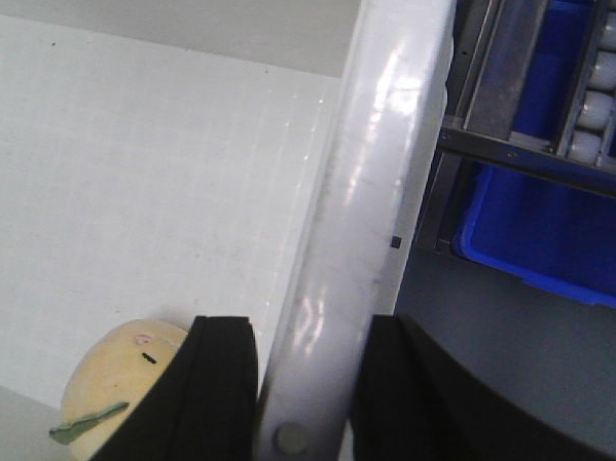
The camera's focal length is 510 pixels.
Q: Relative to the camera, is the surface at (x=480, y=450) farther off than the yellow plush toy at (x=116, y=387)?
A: no
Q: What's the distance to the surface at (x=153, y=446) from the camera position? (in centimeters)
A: 7.1 cm
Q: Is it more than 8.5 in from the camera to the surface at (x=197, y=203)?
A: yes
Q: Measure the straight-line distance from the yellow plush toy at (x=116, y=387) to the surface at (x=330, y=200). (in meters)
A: 0.218 m
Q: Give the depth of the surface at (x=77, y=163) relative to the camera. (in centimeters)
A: 36.3 cm
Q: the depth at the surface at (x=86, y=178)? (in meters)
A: 0.361 m
